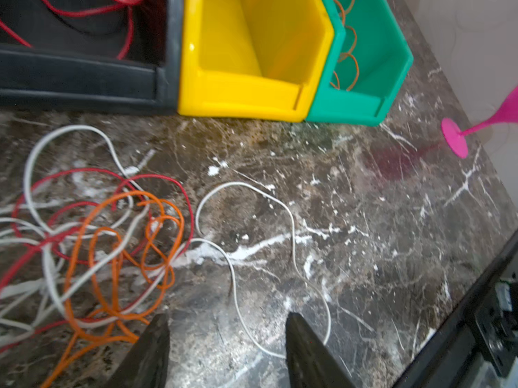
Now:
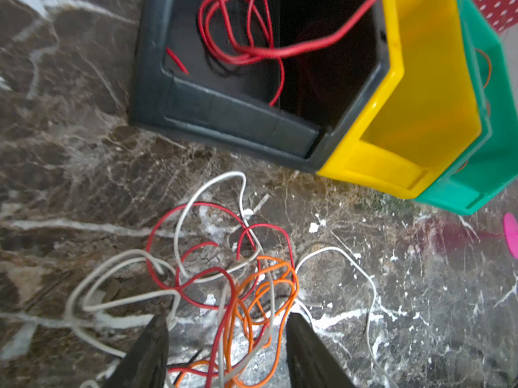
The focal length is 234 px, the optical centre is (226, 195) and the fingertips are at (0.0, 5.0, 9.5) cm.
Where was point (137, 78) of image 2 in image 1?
out of view
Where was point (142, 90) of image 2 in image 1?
out of view
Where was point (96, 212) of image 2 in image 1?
out of view
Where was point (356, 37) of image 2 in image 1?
out of view
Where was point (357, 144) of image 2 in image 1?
[200, 73]
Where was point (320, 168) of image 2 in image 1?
[177, 106]
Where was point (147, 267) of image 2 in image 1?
[18, 238]
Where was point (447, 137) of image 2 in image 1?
[311, 49]
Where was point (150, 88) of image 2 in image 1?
out of view
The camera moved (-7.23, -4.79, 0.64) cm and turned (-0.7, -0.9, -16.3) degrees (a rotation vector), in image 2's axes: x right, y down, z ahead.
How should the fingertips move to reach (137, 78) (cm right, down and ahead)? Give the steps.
Same point in image 1: out of view, so can't triangulate
Depth ≈ 9.4 cm
Right of the camera ≈ -3.6 cm
Down from the camera ≈ -4.4 cm
From the fingertips = (right, down, depth) − fingertips = (-3.6, -4.4, 9.4) − (0.0, 5.0, 9.5) = (-3.6, -9.4, -0.1) cm
Between the fingers? no
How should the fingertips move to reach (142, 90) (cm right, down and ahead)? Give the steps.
Same point in image 1: out of view, so can't triangulate
Depth ≈ 9.7 cm
Right of the camera ≈ -3.5 cm
Down from the camera ≈ -4.1 cm
From the fingertips = (right, down, depth) − fingertips = (-3.5, -4.1, 9.7) − (0.0, 5.0, 9.5) = (-3.5, -9.1, 0.2) cm
Between the fingers? no
